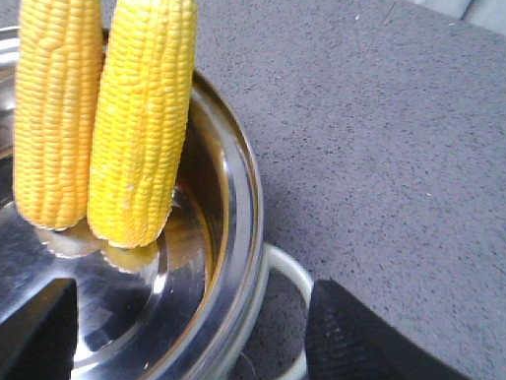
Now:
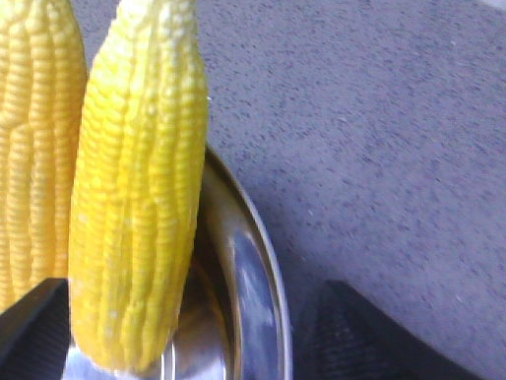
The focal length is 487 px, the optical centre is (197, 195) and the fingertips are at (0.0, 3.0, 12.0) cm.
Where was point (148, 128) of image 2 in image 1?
[162, 33]
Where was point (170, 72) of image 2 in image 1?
out of view
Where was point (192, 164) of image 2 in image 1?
[188, 65]
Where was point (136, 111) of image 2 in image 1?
[155, 21]
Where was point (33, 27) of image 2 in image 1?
out of view
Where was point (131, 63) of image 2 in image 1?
out of view
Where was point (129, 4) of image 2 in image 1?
out of view
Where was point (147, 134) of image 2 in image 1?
[162, 37]
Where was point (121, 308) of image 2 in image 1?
[136, 183]
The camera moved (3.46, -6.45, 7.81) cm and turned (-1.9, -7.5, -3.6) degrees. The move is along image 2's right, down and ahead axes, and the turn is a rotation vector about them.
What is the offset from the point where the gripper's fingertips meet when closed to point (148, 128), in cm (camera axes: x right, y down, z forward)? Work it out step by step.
Match in image 1: (162, 33)
Lens distortion: small
Corrected for the turn = (162, 33) rotated by (1.9, 7.5, 3.6) degrees = (237, 15)
Disparity in y = 15 - 128 = -113 px
Pixels from centre = 15 - 195 = -180 px
Depth = (focal length · move down - pixels from centre · move ahead) / disparity = (487 · (-6.45) - (-180) · 7.81) / (-113) = (-3141.15 - (-1405.8)) / (-113) = -1735.35 / (-113) = 15.4 cm
Right of the camera = (x - centre x) · depth / focal length = (148 - 197) · 15.4 / 487 = -1.5 cm
Down from the camera = (y - centre y) · depth / focal length = (128 - 195) · 15.4 / 487 = -2.1 cm
From the fingertips = (right, down, depth) - fingertips = (-1.5, -2.1, 15.4) - (0.0, 3.0, 12.0) = (-1.5, -5.1, 3.4) cm
Is that point where the fingertips would close? no
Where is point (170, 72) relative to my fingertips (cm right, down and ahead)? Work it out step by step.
Match in image 1: out of view, so can't triangulate
Depth by eye ≈ 15.2 cm
Right of the camera = (x - centre x) · depth / focal length = (170 - 197) · 15.2 / 487 = -0.8 cm
Down from the camera = (y - centre y) · depth / focal length = (72 - 195) · 15.2 / 487 = -3.8 cm
From the fingertips = (right, down, depth) - fingertips = (-0.8, -3.8, 15.2) - (0.0, 3.0, 12.0) = (-0.8, -6.8, 3.2) cm
Is that point where the fingertips would close? no
